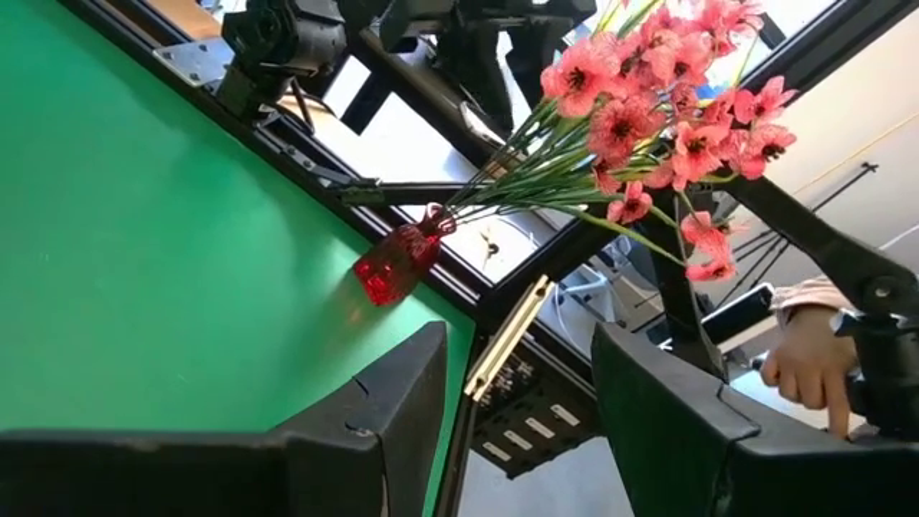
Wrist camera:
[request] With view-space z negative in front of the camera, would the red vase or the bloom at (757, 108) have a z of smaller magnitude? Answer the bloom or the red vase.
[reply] The bloom
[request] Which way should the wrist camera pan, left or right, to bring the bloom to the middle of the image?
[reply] Right
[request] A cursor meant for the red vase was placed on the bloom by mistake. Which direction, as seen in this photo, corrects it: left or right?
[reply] Left
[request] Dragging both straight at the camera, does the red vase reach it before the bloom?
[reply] No
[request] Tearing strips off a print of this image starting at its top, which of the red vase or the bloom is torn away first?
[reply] The bloom
